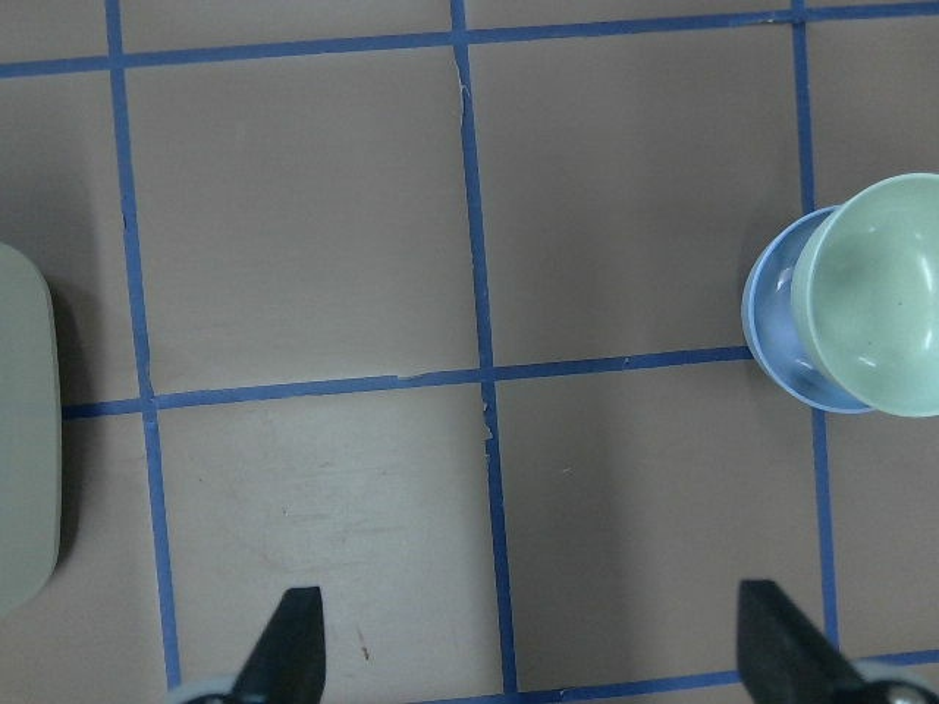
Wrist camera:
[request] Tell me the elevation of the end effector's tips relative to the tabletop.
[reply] About 327 mm.
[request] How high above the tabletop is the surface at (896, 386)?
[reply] About 49 mm.
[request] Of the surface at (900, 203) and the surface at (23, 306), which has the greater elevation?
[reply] The surface at (900, 203).
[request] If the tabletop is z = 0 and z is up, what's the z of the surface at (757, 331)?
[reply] About 40 mm.
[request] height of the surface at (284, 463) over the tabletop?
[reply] About 0 mm.
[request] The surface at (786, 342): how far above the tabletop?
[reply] About 39 mm.
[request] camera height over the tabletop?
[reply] About 485 mm.
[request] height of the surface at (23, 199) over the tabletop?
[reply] About 0 mm.
